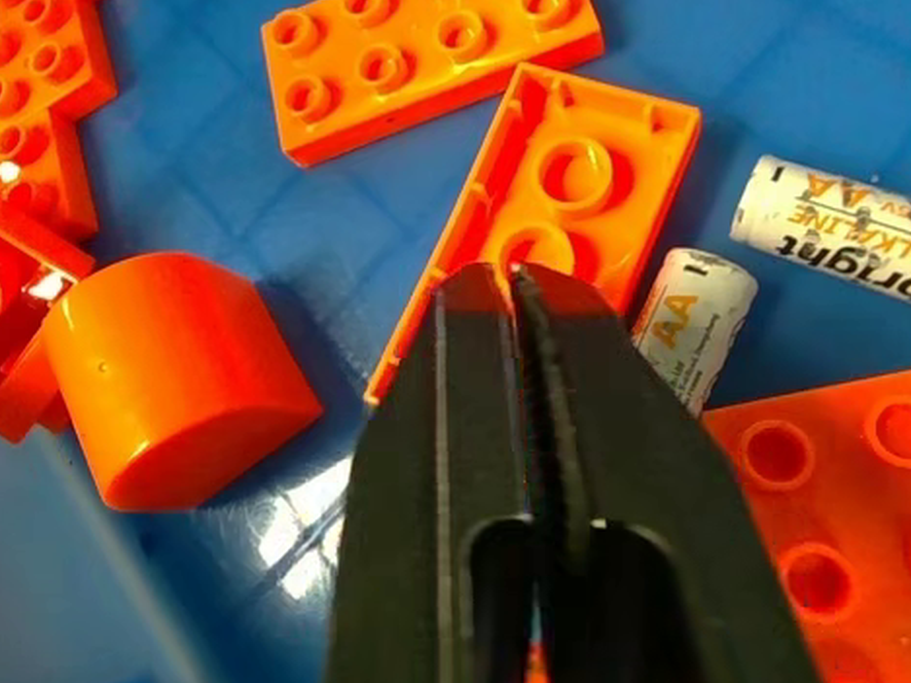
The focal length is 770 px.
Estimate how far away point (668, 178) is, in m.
0.119
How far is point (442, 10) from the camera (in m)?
0.144
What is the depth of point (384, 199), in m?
0.144
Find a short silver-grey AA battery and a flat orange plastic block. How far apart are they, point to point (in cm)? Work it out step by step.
Short silver-grey AA battery: at (692, 322), depth ≈ 11.1 cm
Flat orange plastic block: at (555, 205), depth ≈ 12.2 cm
Difference in the image plane ≈ 2.5 cm
Depth difference = 12.2 - 11.1 = 1.1 cm
Distance = sqrt(difference in the image plane^2 + depth difference^2) = sqrt(2.5^2 + 1.1^2) = 2.7 cm
